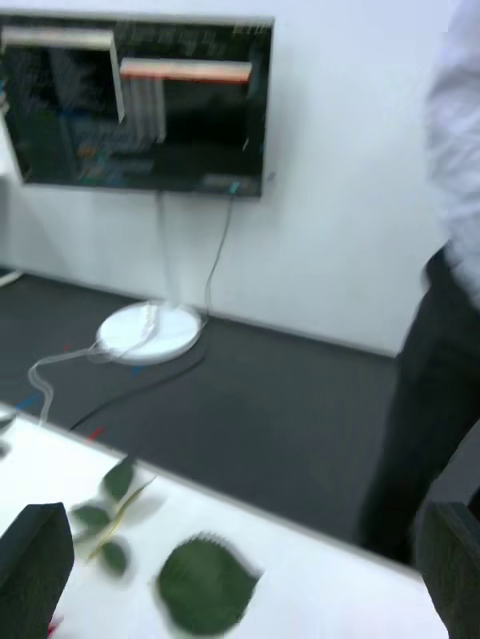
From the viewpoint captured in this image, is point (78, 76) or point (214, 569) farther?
point (78, 76)

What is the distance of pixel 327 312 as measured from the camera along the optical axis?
1980mm

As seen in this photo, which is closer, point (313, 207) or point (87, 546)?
point (87, 546)

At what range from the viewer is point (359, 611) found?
15.24 inches

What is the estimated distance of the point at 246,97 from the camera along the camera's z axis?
1.472m

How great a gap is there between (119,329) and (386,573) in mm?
1845

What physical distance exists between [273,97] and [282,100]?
0.125 ft

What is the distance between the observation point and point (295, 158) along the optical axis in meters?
1.648

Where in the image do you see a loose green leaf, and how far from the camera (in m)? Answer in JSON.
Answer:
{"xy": [206, 584], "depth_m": 0.386}

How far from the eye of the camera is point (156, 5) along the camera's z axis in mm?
1475

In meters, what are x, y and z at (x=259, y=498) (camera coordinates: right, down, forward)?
(0.080, 0.578, 1.271)

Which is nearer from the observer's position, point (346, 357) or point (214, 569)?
point (214, 569)

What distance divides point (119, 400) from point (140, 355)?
279 millimetres

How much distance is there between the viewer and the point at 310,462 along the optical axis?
4.577 ft

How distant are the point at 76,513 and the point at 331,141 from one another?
61.38 inches

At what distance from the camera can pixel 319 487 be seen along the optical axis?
130.6 cm

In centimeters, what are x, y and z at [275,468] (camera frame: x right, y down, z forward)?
(14.2, 51.8, 137.0)

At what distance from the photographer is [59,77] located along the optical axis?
147.9 centimetres
